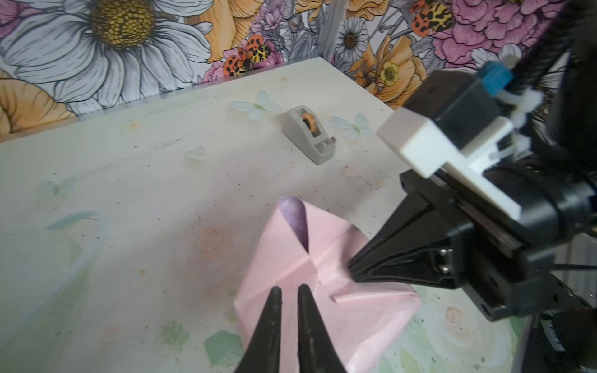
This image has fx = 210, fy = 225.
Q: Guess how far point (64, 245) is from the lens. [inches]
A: 10.6 inches
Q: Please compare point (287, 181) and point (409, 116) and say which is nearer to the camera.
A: Point (409, 116)
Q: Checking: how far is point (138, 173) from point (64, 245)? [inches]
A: 4.8 inches
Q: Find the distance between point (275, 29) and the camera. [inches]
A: 22.9 inches
